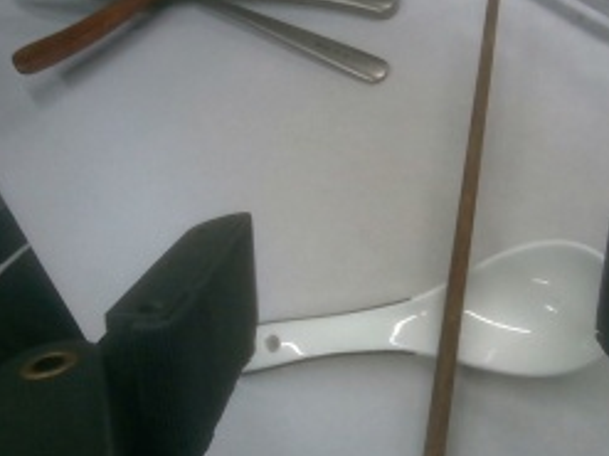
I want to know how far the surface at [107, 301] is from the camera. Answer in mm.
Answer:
231 mm
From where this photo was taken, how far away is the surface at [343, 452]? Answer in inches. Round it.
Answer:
7 in
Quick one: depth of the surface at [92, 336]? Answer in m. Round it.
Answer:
0.23 m
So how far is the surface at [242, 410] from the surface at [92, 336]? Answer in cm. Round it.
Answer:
7 cm
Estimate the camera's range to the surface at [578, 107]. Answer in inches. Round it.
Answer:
8 in
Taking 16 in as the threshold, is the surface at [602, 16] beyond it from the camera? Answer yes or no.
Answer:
No
